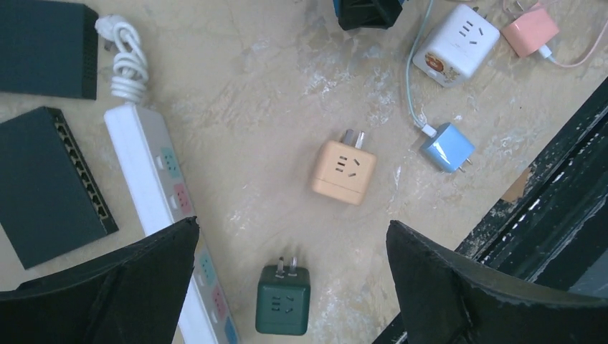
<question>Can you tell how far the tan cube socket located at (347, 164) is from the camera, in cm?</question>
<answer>31.6cm</answer>
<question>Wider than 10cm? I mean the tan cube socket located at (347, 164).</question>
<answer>no</answer>
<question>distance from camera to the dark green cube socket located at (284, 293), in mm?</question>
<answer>324mm</answer>
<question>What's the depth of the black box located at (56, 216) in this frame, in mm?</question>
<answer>341mm</answer>
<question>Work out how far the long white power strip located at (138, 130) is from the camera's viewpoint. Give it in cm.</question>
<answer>28.6cm</answer>
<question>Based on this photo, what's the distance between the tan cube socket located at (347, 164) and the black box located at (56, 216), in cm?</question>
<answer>32.9cm</answer>
